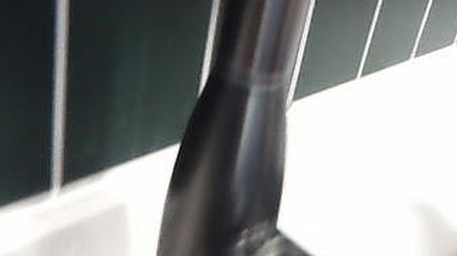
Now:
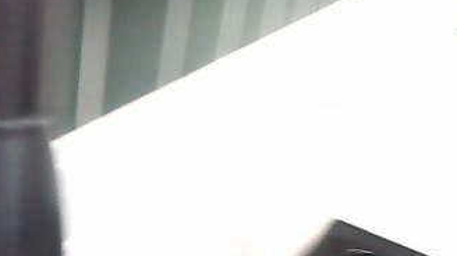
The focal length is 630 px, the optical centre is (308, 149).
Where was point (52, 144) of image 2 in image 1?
[286, 106]
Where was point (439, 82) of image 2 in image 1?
out of view
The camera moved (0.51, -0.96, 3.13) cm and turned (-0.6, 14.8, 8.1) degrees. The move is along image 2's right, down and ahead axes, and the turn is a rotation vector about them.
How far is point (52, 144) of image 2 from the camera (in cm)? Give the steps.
Same point in image 1: (286, 106)
Lens distortion: small
Corrected for the turn = (286, 106) rotated by (0.6, -14.8, -8.1) degrees = (112, 113)
Shift in x = 112 - 52 = 60 px
Pixels from centre = 112 - 308 = -196 px
Depth = (focal length * move right - pixels from centre * move ahead) / shift = (630 * 0.51 - (-196) * 3.13) / 60 = (321.3 - (-613.48)) / 60 = 934.78 / 60 = 15.6 cm
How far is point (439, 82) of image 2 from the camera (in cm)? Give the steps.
Same point in image 1: out of view, so can't triangulate
Depth by eye ~ 72.1 cm
